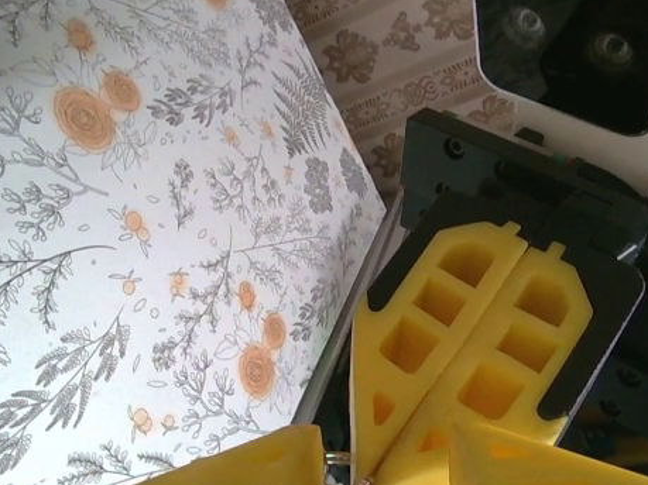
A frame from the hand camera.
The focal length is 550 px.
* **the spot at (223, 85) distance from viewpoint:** 18.4 inches
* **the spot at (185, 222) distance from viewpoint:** 15.2 inches
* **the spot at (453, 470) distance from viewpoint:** 3.5 inches
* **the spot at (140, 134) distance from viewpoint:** 14.7 inches
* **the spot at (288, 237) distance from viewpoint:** 19.4 inches
